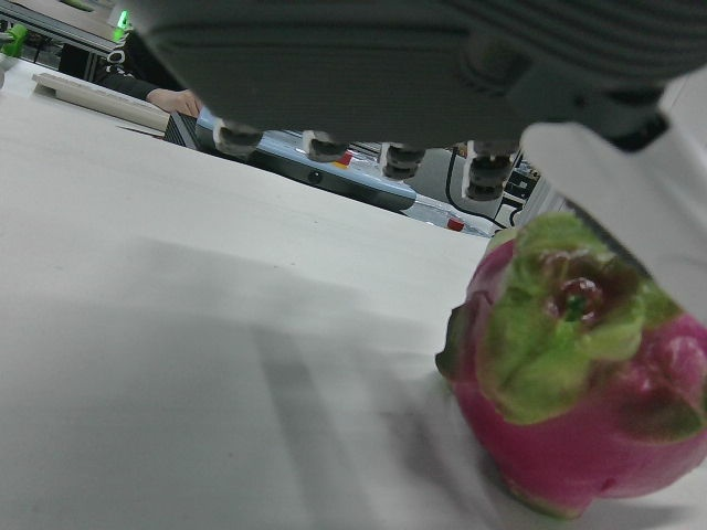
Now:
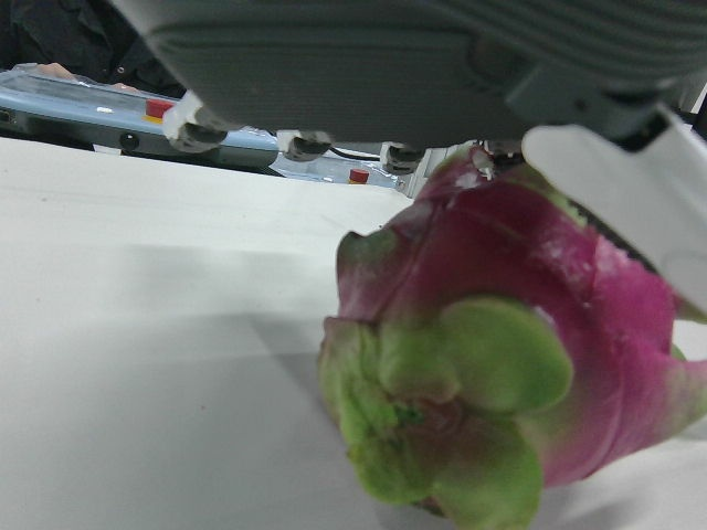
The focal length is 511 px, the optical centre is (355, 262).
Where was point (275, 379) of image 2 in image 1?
hidden
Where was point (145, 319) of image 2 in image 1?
[427, 313]
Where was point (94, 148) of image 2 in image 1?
[288, 178]
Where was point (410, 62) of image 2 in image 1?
on the gripper
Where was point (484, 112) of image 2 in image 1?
on the gripper
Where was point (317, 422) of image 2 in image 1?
hidden
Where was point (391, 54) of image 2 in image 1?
on the gripper
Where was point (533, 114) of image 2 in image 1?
on the gripper
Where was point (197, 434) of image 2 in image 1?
hidden
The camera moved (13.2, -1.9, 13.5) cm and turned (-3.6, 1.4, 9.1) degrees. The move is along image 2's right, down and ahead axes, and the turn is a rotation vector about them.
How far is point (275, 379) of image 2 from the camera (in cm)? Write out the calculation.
In image 1: hidden, so can't triangulate
Depth by eye ≈ 20.0 cm
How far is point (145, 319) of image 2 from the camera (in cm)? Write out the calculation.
In image 1: (427, 313)
Lens distortion: small
Corrected for the turn = (427, 313) rotated by (3.6, -1.4, -9.1) degrees = (419, 270)
Disparity in x = 419 - 145 = 274 px
Pixels from centre = 419 - 355 = 64 px
Depth = (focal length × move right - pixels from centre × move ahead) / disparity = (511 × 13.2 - 64 × 13.5) / 274 = (6745.2 - 864) / 274 = 5881.2 / 274 = 21.5 cm
